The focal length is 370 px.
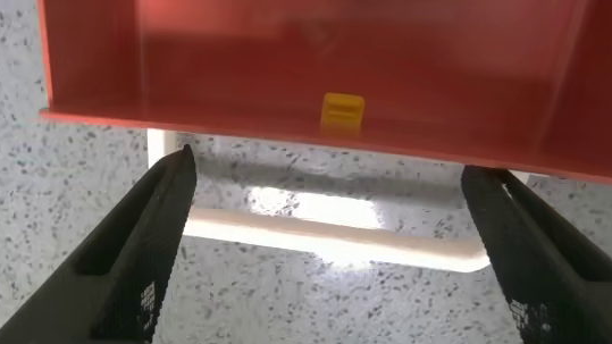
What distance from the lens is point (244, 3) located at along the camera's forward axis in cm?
17.3

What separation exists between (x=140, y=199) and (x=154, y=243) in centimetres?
1.3

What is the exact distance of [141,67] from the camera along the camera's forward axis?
0.174m

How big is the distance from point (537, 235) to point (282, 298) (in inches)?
6.03

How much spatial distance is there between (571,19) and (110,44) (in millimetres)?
201

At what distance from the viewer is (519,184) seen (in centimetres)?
10.4

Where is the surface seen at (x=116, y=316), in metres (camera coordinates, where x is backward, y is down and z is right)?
(-0.071, 0.028, -0.037)

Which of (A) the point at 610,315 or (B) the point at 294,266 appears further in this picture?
(B) the point at 294,266

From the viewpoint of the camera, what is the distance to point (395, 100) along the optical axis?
180 millimetres

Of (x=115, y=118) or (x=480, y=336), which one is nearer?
(x=115, y=118)

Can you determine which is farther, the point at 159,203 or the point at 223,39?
the point at 223,39

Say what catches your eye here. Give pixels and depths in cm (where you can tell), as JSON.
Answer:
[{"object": "handle", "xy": [327, 236]}, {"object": "tray", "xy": [281, 41], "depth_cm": 17.7}]

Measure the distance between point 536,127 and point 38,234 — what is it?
10.89 inches

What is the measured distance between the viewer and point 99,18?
0.473 feet

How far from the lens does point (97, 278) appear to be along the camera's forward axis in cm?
7.2

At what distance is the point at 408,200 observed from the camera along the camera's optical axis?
0.189m

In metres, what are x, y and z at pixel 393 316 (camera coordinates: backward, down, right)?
(-0.210, 0.083, 0.050)

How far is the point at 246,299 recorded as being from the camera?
21.3cm
